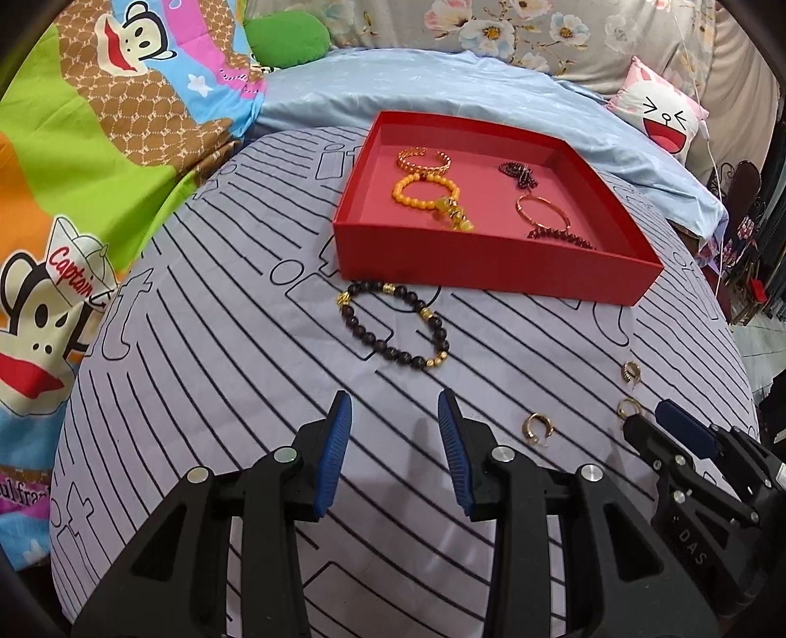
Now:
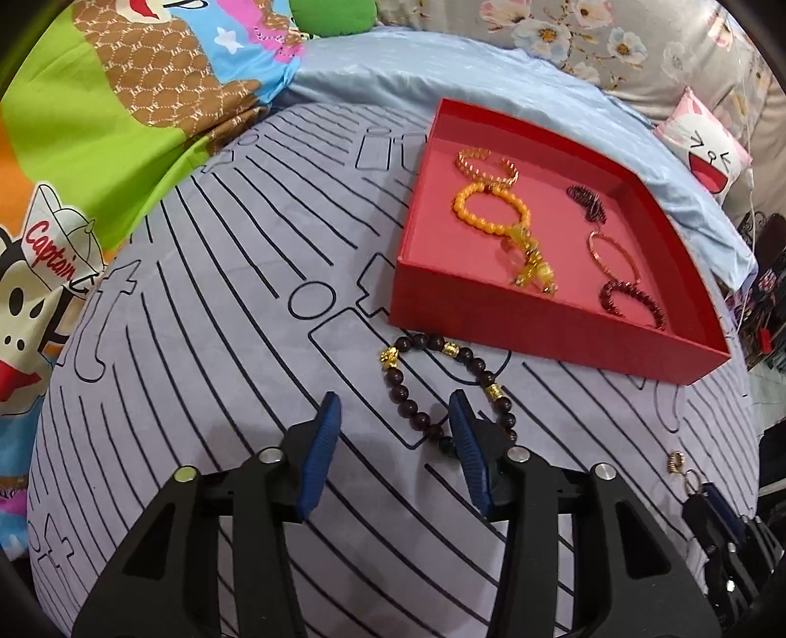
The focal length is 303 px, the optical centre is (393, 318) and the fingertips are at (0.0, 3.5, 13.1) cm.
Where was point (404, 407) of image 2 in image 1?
[355, 331]
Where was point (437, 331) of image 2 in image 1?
[378, 277]
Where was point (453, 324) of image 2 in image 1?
[390, 271]
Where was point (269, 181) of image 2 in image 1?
[249, 198]
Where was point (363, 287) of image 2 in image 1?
[323, 258]
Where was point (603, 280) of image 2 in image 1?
[529, 230]
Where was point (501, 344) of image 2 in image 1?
[432, 282]
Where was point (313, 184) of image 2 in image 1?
[283, 195]
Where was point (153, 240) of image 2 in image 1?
[161, 253]
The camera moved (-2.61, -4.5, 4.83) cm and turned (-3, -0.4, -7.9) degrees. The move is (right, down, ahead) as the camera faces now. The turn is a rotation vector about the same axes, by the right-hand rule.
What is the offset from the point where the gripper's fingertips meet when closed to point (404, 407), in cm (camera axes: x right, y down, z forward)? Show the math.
Match in image 1: (355, 331)
Lens distortion: small
Without the rotation = (355, 331) rotated by (3, 0.4, 7.9) degrees = (357, 310)
Disparity in y = 310 − 407 = -97 px
Pixels from centre = 310 − 318 = -8 px
Depth = (focal length × move down − pixels from centre × move ahead) / disparity = (303 × (-4.5) − (-8) × 4.83) / (-97) = (-1363.5 − (-38.64)) / (-97) = -1324.86 / (-97) = 13.7 cm
Right of the camera = (x − centre x) × depth / focal length = (404 − 393) × 13.7 / 303 = 0.5 cm
Down from the camera = (y − centre y) × depth / focal length = (407 − 318) × 13.7 / 303 = 4.0 cm
From the fingertips = (right, down, depth) − fingertips = (0.5, 4.0, 13.7) − (0.0, 3.5, 13.1) = (0.5, 0.5, 0.6) cm
Between the fingers? yes
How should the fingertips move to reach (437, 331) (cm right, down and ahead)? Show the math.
Match in image 1: (378, 277)
Lens distortion: small
Without the rotation = (378, 277) rotated by (3, 0.4, 7.9) degrees = (387, 259)
Disparity in y = 259 − 331 = -72 px
Pixels from centre = 259 − 318 = -59 px
Depth = (focal length × move down − pixels from centre × move ahead) / disparity = (303 × (-4.5) − (-59) × 4.83) / (-72) = (-1363.5 − (-284.97)) / (-72) = -1078.53 / (-72) = 15.0 cm
Right of the camera = (x − centre x) × depth / focal length = (437 − 393) × 15.0 / 303 = 2.2 cm
Down from the camera = (y − centre y) × depth / focal length = (331 − 318) × 15.0 / 303 = 0.6 cm
From the fingertips = (right, down, depth) − fingertips = (2.2, 0.6, 15.0) − (0.0, 3.5, 13.1) = (2.2, -2.9, 1.9) cm
Between the fingers? no
